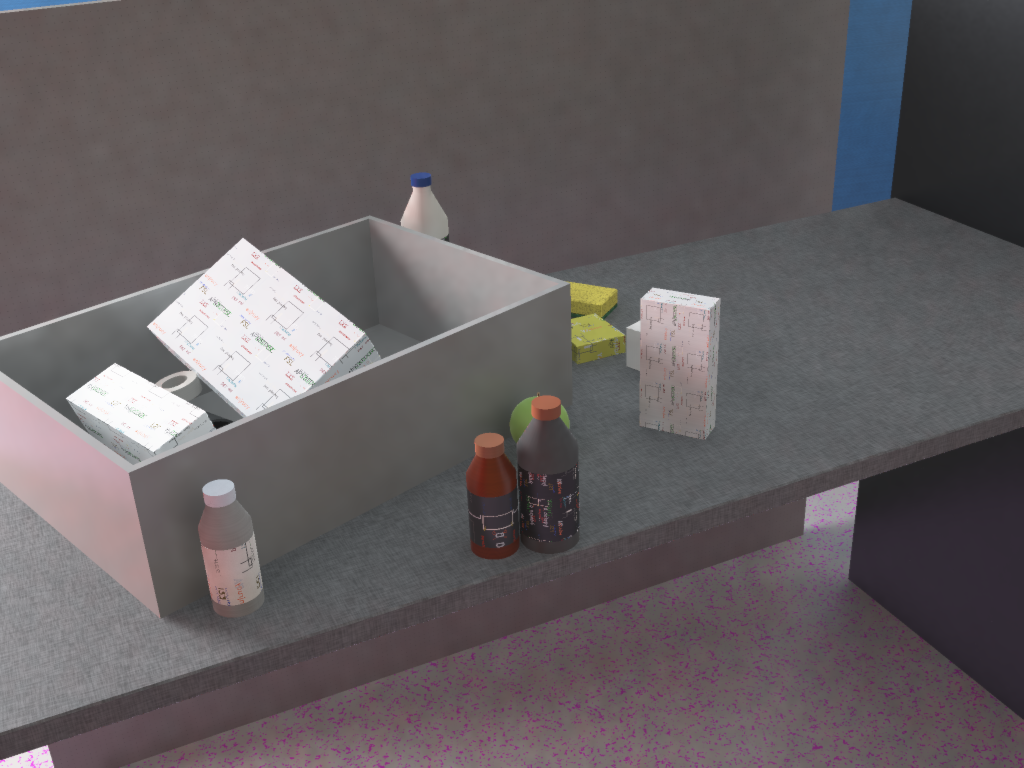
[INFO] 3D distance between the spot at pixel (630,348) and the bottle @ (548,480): 0.45 m
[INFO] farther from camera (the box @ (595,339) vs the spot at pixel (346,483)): The box @ (595,339)
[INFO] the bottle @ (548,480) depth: 1.21 m
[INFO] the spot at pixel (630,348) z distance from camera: 1.61 m
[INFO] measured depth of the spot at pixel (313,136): 1.88 m
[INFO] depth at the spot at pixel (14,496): 1.39 m
